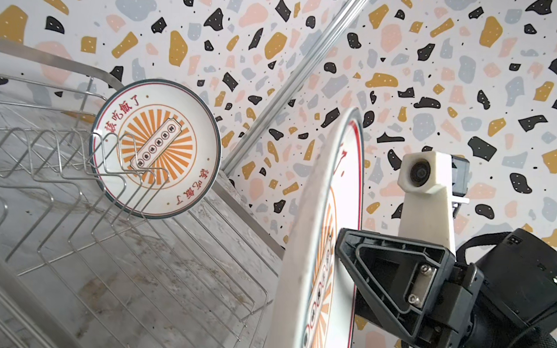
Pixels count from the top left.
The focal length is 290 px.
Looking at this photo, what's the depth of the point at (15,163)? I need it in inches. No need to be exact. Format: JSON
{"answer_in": 13}

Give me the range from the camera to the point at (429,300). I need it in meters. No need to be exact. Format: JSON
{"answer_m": 0.20}

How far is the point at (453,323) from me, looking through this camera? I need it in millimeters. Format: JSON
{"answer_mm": 190}

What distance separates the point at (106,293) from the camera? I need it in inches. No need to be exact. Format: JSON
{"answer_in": 12}

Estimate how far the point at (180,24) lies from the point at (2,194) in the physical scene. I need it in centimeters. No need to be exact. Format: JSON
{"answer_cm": 41}

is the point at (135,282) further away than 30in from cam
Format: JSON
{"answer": false}

